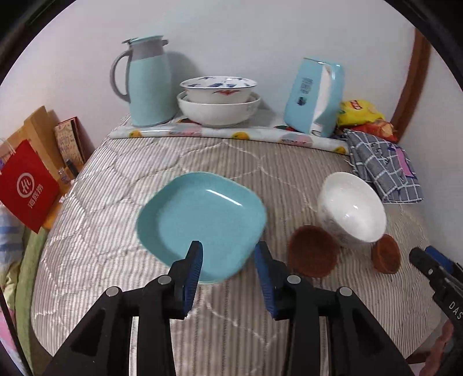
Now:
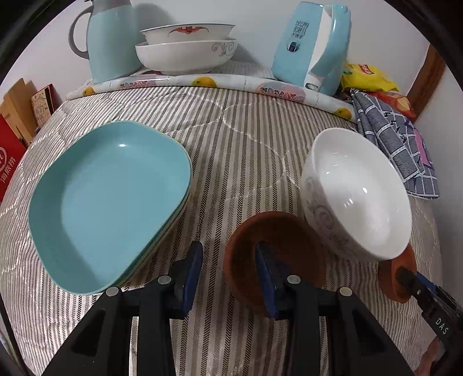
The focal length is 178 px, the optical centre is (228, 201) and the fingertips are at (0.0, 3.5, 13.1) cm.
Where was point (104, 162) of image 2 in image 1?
[189, 202]
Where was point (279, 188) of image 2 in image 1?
[304, 213]
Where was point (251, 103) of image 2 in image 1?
[276, 152]
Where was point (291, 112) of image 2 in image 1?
[303, 157]
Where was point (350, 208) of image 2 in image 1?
[348, 219]
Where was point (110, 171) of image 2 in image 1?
[198, 209]
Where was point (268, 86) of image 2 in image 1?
[286, 137]
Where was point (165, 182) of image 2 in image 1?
[243, 216]
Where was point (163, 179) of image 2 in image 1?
[241, 214]
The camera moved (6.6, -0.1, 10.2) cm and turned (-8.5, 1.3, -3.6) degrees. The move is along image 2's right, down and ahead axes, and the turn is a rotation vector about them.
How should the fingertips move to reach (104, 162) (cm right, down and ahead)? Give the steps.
In image 1: (189, 202)
Lens distortion: too large to triangulate
Depth by eye ≈ 14.3 cm
Right of the camera ≈ -12.4 cm
Down from the camera ≈ -3.8 cm
Offset = (right, down, depth) - fingertips = (-12.4, -3.8, 14.3) - (0.0, 3.5, 13.1) = (-12.4, -7.3, 1.2) cm
Between the fingers? no
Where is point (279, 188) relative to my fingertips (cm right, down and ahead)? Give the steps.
In image 1: (304, 213)
Lens distortion: too large to triangulate
Depth by eye ≈ 16.7 cm
Right of the camera = (x - centre x) · depth / focal length = (279 - 228) · 16.7 / 178 = 4.8 cm
Down from the camera = (y - centre y) · depth / focal length = (188 - 201) · 16.7 / 178 = -1.2 cm
Offset = (right, down, depth) - fingertips = (4.8, -1.2, 16.7) - (0.0, 3.5, 13.1) = (4.8, -4.7, 3.6) cm
Between the fingers? no
